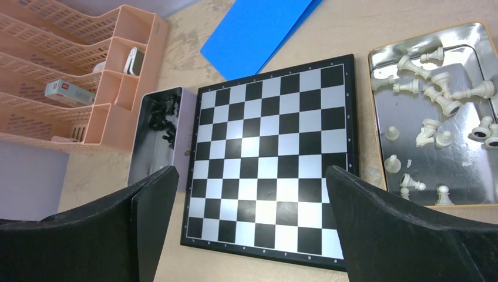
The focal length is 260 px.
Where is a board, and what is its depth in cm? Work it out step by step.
Location: (275, 127)
Opposite edges: (263, 257), (285, 69)
Size in the image = sqrt((285 - 263)^2 + (257 - 69)^2) = 189 px
Real size ≈ 28.0 cm
Depth = focal length * real size / size in the image = 260 * 28.0 / 189 = 38.5 cm
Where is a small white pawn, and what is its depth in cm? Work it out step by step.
Location: (405, 64)
Opposite edges: (400, 60), (426, 78)
Size in the image = sqrt((426 - 400)^2 + (78 - 60)^2) = 32 px
Real size ≈ 3.8 cm
Depth = focal length * real size / size in the image = 260 * 3.8 / 32 = 30.9 cm
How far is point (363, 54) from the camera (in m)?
0.362
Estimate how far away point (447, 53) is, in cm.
30.8
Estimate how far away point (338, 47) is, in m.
0.383
